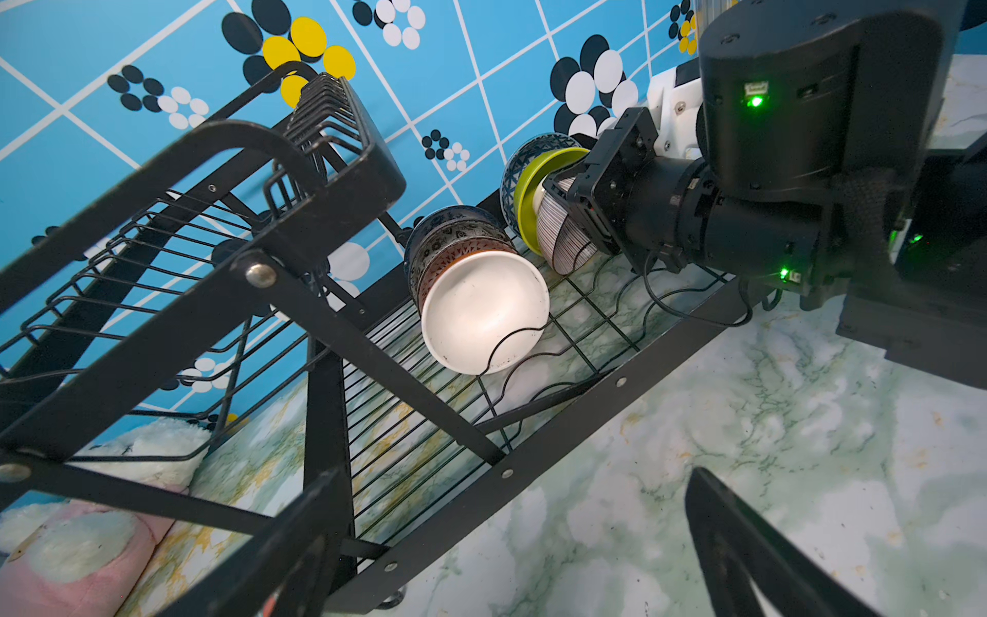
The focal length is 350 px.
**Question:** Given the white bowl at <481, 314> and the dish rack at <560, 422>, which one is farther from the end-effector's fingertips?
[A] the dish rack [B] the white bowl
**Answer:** B

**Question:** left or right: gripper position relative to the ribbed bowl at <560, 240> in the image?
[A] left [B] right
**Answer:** A

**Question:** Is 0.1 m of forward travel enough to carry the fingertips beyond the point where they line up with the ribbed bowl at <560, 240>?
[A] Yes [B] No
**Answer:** B

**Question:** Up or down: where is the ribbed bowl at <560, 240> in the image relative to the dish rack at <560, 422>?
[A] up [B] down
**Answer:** A

